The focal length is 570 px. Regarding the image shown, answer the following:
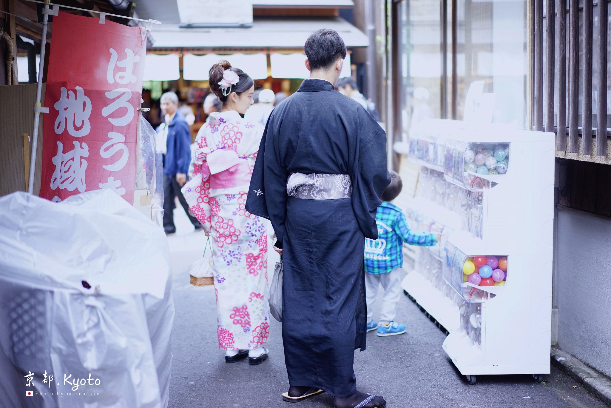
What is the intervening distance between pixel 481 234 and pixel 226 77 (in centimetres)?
199

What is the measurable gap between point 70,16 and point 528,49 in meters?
3.05

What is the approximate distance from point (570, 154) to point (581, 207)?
0.40 metres

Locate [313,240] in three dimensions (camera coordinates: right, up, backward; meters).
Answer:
(0.05, -0.21, -3.27)

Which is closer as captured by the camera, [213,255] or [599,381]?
[599,381]

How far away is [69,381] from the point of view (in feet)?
7.23

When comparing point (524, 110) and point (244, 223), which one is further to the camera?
point (524, 110)

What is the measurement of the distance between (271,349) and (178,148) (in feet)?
16.3

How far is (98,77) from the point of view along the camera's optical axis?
3318 mm

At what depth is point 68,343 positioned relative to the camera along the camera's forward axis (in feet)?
7.13

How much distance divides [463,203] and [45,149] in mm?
2779

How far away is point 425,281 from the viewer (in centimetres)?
535

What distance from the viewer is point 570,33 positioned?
3.47m

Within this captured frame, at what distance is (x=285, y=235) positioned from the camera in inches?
135

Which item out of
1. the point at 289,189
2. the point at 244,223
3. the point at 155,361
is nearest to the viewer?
the point at 155,361

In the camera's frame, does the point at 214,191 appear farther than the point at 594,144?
Yes

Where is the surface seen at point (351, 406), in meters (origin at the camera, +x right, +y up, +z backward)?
(0.26, -1.16, -3.28)

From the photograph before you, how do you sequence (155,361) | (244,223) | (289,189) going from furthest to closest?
(244,223) → (289,189) → (155,361)

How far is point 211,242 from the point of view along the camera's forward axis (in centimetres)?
423

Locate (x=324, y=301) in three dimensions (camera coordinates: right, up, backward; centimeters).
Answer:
(11, -56, -328)

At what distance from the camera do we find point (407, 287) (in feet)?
18.1

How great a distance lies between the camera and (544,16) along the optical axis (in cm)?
391

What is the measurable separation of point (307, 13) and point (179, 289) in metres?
10.6
